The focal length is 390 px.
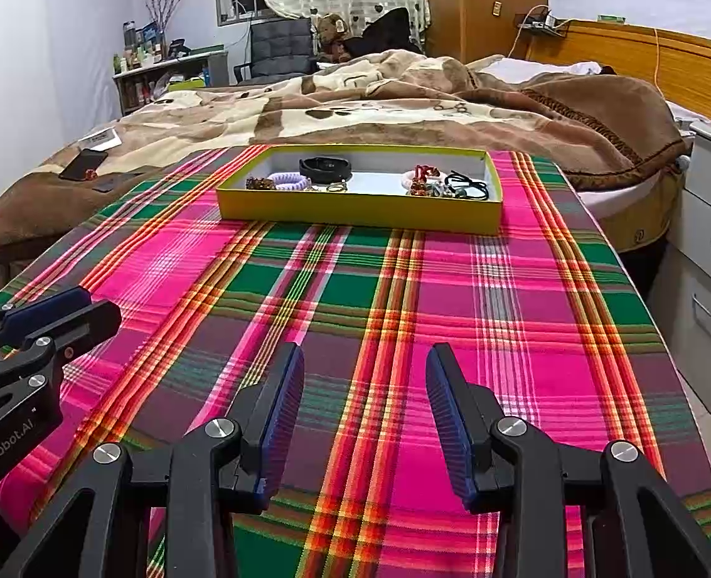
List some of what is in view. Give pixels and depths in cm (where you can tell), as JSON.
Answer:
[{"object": "shallow yellow tray", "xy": [359, 216], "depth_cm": 35.1}, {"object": "lilac bracelet", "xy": [287, 180]}, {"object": "black band", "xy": [326, 167]}]

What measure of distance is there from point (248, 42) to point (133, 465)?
298.7 cm

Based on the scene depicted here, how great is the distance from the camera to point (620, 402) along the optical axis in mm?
178

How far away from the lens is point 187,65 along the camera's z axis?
212.4 cm

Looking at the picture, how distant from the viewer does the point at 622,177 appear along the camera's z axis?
2.158 feet

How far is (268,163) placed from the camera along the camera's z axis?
48.2 centimetres

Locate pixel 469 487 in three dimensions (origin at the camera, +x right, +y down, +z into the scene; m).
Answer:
(0.023, 0.041, 0.069)

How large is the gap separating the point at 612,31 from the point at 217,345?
1.843m

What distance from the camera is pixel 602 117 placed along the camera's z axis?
0.764 m

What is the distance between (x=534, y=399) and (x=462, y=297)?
96 millimetres

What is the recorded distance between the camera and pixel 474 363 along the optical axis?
0.217 meters

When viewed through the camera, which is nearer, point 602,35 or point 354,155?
point 354,155

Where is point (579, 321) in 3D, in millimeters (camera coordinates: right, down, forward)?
(155, 25, 236)

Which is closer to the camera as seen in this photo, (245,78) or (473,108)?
(473,108)

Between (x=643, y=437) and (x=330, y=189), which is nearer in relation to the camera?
(x=643, y=437)

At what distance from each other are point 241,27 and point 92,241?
269.4 centimetres

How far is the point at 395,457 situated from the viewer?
0.172 meters

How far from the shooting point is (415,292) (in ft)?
0.901
